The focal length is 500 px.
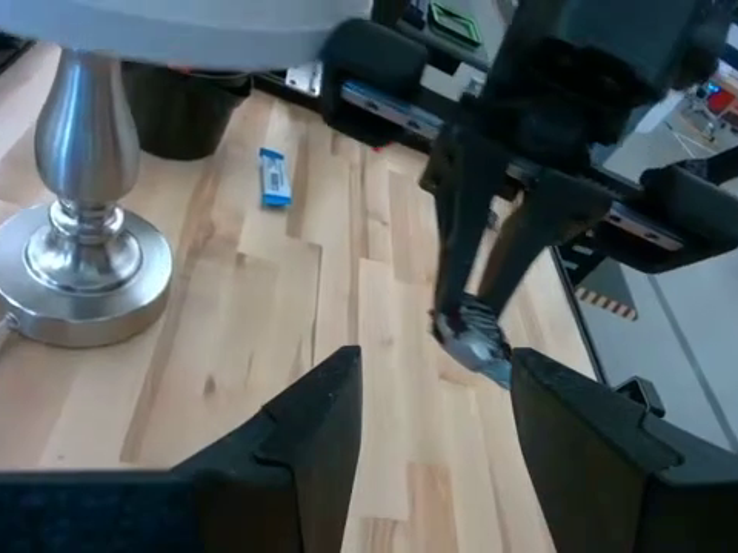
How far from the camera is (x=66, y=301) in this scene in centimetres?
36.5

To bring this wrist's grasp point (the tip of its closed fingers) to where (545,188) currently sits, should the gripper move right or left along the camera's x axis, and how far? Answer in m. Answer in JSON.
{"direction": "right", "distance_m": 0.054}

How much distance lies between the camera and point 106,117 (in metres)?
0.30

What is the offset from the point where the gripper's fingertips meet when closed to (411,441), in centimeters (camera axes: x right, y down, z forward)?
(2.3, 12.8, 33.3)

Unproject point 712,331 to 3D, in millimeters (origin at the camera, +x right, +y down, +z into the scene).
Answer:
(1871, 297, 2595)

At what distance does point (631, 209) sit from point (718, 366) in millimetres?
2760

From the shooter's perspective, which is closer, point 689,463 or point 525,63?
point 689,463

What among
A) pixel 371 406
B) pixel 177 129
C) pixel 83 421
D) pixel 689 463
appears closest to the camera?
pixel 689 463

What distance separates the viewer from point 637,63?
156mm

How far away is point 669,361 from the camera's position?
223.8cm

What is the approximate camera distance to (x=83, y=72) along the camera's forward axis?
0.28 metres

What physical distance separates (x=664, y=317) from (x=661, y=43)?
108.24 inches

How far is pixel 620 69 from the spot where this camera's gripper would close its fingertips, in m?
0.12

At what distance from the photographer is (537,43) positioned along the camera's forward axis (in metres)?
0.18

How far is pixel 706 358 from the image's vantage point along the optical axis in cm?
239.0

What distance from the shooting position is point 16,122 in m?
0.50

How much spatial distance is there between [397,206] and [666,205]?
0.48 m

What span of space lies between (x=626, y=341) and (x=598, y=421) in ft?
7.99

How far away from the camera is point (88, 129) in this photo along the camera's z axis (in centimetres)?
30.1

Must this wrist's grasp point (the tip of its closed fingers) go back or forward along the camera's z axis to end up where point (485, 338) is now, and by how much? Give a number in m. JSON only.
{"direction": "forward", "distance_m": 0.047}

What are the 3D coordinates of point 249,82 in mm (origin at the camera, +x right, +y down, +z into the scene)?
(-128, -210, 544)

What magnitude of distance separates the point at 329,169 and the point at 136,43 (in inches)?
19.45

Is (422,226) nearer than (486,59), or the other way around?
(422,226)

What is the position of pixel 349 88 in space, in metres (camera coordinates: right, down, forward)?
(-0.008, -0.079, 0.211)

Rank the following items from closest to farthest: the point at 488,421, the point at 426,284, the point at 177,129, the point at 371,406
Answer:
the point at 371,406 → the point at 488,421 → the point at 177,129 → the point at 426,284

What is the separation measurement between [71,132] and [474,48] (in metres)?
0.94

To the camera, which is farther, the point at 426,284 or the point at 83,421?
the point at 426,284
